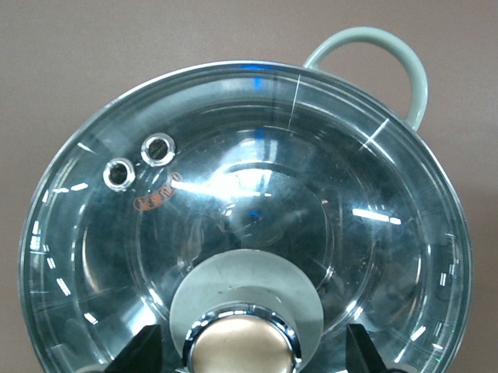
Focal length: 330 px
In your own frame, how far and which ways do you need to move to touch the lid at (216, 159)?
A) left: 21 millimetres, up: 87 millimetres, forward: 23 millimetres
B) right: 21 millimetres, up: 87 millimetres, forward: 23 millimetres
C) right: 21 millimetres, down: 87 millimetres, forward: 23 millimetres
D) left: 21 millimetres, down: 87 millimetres, forward: 23 millimetres
=> A
